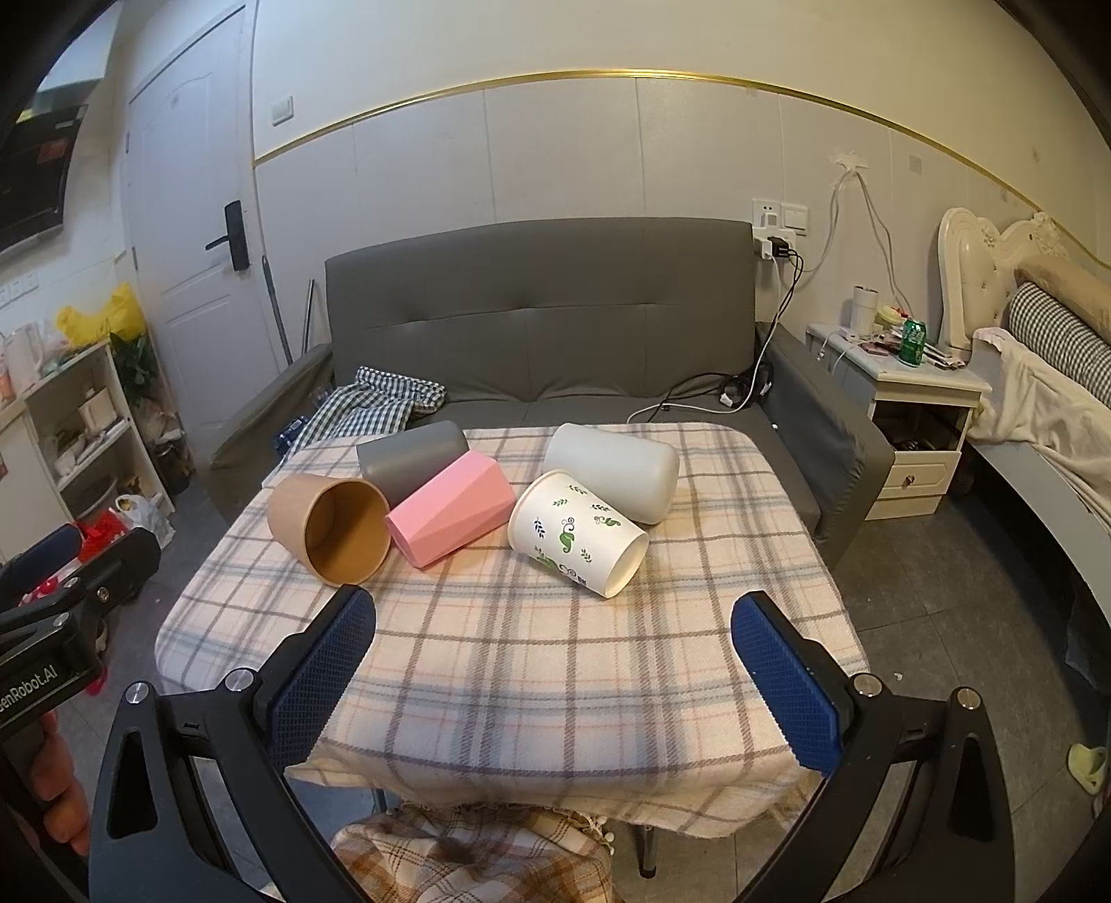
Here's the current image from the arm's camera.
Query: From this vantage point, how far off is the dark grey cup at 399,462?
1. 23.3 inches
2. 8.8 inches
3. 14.3 inches
4. 5.4 inches
Result: 3
Query: From this vantage point, how far off is the checked cloth at 503,681?
1. 9.5 inches
2. 4.3 inches
3. 6.4 inches
Result: 1
Query: From this vantage point, how far off is the leaf-printed paper cup at 561,525?
1. 16.7 inches
2. 11.1 inches
Result: 2
